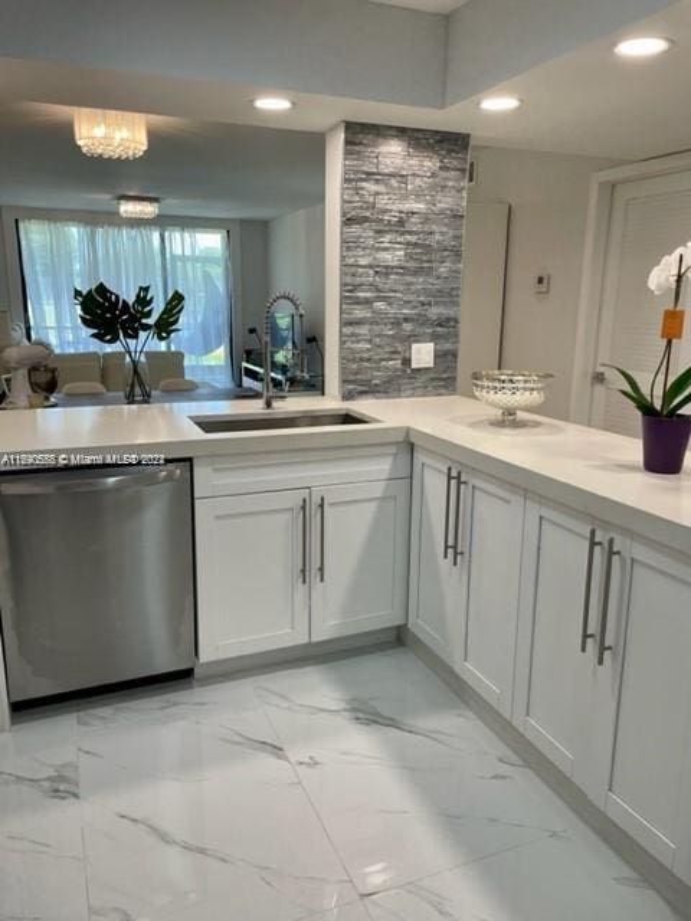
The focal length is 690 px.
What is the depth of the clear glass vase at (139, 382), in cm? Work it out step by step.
Opposite edges: (138, 361), (138, 404)
Actual span: about 27.3 cm
Span in pixels = 404 - 361 = 43 px
Depth = focal length * actual span / span in pixels = 690 * 27.3 / 43 = 438.1 cm
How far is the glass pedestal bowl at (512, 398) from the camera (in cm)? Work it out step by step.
Opposite edges: (471, 378), (552, 378)
Actual span: about 26.5 cm
Span in pixels = 552 - 471 = 81 px
Depth = focal length * actual span / span in pixels = 690 * 26.5 / 81 = 225.7 cm
